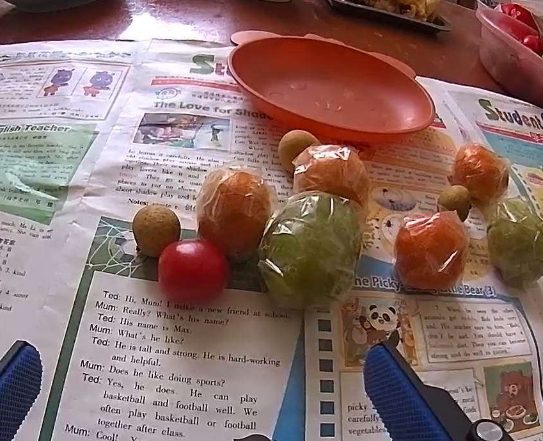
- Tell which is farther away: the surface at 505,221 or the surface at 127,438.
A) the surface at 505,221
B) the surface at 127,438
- A) the surface at 505,221
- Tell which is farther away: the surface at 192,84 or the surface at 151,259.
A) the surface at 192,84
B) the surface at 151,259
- A) the surface at 192,84
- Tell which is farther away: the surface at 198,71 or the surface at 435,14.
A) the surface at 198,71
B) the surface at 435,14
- B) the surface at 435,14
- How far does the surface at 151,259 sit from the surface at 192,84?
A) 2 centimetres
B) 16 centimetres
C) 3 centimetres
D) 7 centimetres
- B) 16 centimetres
